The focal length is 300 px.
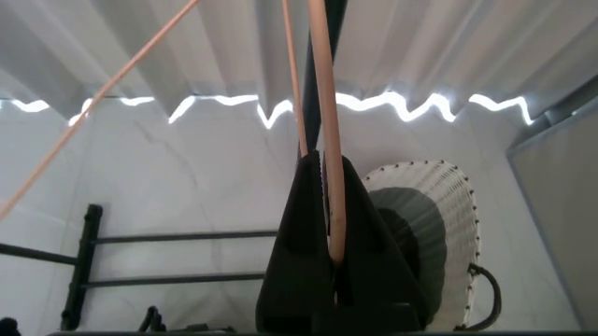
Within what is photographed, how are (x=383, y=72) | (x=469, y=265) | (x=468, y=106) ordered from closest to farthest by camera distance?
(x=469, y=265) → (x=383, y=72) → (x=468, y=106)

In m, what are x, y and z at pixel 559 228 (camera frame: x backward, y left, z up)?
(-1.058, -0.937, -0.213)

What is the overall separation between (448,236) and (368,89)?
0.666m

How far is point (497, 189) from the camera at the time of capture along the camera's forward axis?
46.51 inches

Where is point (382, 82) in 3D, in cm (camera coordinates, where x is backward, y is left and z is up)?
(-118.8, -34.1, 33.9)

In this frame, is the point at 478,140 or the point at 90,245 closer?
the point at 90,245

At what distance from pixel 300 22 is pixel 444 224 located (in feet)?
2.248

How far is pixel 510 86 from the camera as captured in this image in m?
1.201

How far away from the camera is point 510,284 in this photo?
1044 millimetres

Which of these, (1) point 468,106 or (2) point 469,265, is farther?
(1) point 468,106

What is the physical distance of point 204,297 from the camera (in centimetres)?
100.1

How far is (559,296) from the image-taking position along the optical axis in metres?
1.034

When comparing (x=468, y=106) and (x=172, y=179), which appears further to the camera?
(x=468, y=106)

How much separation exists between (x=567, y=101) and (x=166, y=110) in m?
1.539

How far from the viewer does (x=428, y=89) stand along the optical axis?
3.837 ft

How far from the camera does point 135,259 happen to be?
3.400 feet

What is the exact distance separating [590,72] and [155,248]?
1.666 meters

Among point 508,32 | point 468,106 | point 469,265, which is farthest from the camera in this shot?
point 468,106

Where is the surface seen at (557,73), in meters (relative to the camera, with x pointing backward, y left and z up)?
(-1.117, -0.982, 0.358)

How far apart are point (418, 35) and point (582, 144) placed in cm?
65.8

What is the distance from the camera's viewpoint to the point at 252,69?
3.650 ft

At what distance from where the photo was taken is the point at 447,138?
4.118ft

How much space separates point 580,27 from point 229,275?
1.374m
